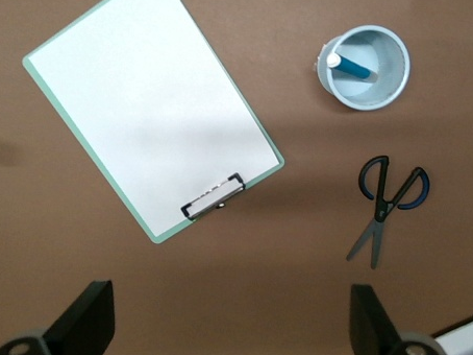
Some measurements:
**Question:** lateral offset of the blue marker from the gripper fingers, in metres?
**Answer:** right by 0.090m

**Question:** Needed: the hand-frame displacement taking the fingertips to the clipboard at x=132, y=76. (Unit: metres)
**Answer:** left by 0.156m; up by 0.109m; forward by 0.385m

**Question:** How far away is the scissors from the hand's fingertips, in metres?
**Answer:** 0.432m

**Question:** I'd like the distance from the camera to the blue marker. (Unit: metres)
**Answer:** 0.412m

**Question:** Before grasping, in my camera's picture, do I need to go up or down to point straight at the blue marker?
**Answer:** up

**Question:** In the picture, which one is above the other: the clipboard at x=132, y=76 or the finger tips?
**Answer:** the clipboard at x=132, y=76

